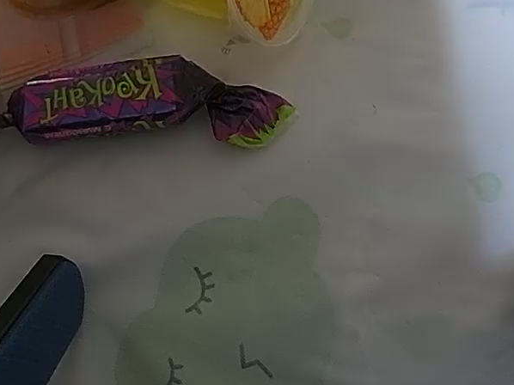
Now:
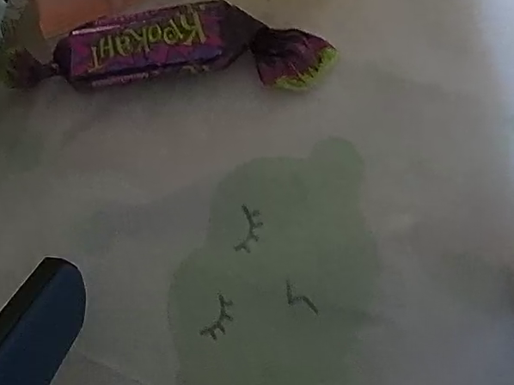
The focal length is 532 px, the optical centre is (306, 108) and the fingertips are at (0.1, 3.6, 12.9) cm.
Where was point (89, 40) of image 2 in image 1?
[43, 91]
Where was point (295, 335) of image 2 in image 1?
out of view
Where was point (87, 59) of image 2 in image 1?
[40, 110]
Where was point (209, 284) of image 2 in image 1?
[159, 347]
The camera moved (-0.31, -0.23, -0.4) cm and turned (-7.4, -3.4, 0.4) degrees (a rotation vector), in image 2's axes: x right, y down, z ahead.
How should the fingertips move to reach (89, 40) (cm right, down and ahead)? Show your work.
Same point in image 1: (43, 91)
Lens distortion: too large to triangulate
Estimated depth ≈ 12.7 cm
Right of the camera ≈ -5.5 cm
Down from the camera ≈ -1.7 cm
From the fingertips = (right, down, depth) - fingertips = (-5.5, -1.7, 12.7) - (0.1, 3.6, 12.9) = (-5.6, -5.3, -0.2) cm
Between the fingers? no
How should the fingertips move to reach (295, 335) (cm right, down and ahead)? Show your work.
Same point in image 1: out of view, so can't triangulate
Estimated depth ≈ 11.1 cm
Right of the camera ≈ -0.2 cm
Down from the camera ≈ 5.1 cm
From the fingertips = (right, down, depth) - fingertips = (-0.2, 5.1, 11.1) - (0.1, 3.6, 12.9) = (-0.3, 1.5, -1.8) cm
Between the fingers? yes
